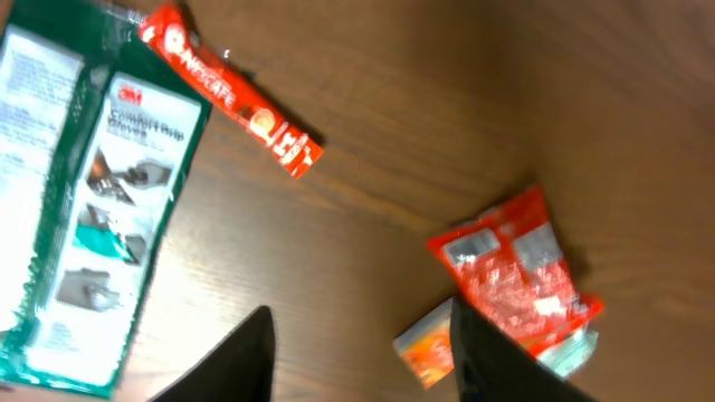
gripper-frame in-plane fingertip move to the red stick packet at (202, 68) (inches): left 4.5, up 1.9
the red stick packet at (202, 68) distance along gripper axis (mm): 211
